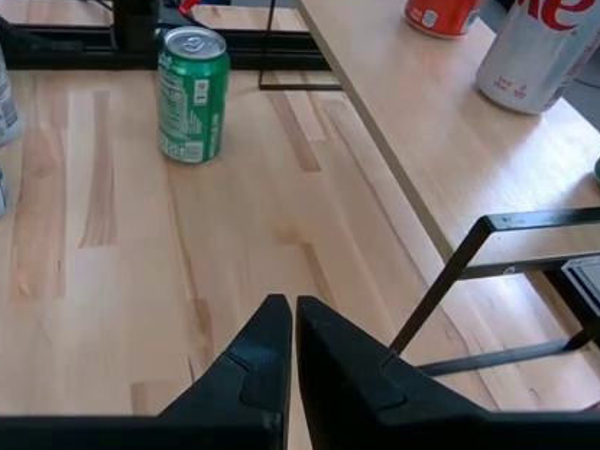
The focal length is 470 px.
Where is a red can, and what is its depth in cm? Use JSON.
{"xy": [441, 10], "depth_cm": 43.0}
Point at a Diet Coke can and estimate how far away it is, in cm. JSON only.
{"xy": [564, 13], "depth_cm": 31.0}
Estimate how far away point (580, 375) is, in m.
0.39
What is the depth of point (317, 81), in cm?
64.0
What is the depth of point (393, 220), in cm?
48.3
